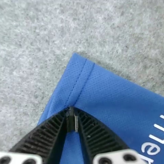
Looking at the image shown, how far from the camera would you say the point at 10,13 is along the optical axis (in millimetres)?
111

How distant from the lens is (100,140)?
0.282 feet

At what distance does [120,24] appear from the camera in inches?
4.38

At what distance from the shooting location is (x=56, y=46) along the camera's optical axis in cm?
11.3

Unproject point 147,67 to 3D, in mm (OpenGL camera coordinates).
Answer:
(48, 11, -115)

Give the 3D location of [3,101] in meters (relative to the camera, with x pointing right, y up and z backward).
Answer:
(-0.060, -0.015, -0.118)

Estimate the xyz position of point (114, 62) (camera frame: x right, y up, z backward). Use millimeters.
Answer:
(24, 15, -115)

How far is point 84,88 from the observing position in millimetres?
112

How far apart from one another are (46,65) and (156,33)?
0.083 meters

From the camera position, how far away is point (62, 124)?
0.101 meters

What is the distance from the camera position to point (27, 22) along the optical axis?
11.2cm

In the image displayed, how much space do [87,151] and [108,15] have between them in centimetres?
8.9

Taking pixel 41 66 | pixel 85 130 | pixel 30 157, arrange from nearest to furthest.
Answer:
pixel 30 157 < pixel 85 130 < pixel 41 66

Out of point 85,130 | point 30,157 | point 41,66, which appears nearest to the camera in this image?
point 30,157

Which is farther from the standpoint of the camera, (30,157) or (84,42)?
(84,42)

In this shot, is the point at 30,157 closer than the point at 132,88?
Yes

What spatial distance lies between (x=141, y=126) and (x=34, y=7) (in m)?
0.116

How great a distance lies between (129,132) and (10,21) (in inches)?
4.65

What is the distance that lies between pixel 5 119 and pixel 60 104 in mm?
45

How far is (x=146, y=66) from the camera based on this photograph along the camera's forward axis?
0.115 m

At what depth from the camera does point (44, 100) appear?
0.118 meters

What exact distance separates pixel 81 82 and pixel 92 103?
0.056 feet
